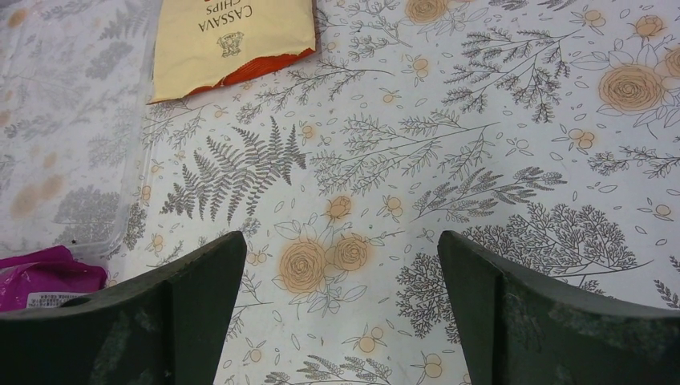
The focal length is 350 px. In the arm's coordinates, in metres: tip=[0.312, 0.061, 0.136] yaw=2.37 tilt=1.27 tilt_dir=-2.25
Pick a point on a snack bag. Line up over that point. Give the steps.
Snack bag: pixel (228, 40)
Going straight down, the gripper lands at: (393, 279)
Gap right in the image ≈ -0.156 m
Gap up in the image ≈ 0.254 m
Image right, in the arm's axes = (cos(yaw), sin(yaw)) = (cos(2.37), sin(2.37)) = (-0.717, 0.697)
Image up, in the arm's axes = (-sin(yaw), cos(yaw)) = (-0.697, -0.717)
Move = gap right * image right + gap up * image up = -0.156 * (-0.717, 0.697) + 0.254 * (-0.697, -0.717) = (-0.065, -0.291) m
New position = tip + move = (0.312, 0.061) + (-0.065, -0.291) = (0.247, -0.230) m
Distance to move = sqrt((-0.065)^2 + (-0.291)^2) = 0.298 m
Lined up before the move (within 0.02 m)? 0.298 >= 0.02, so no
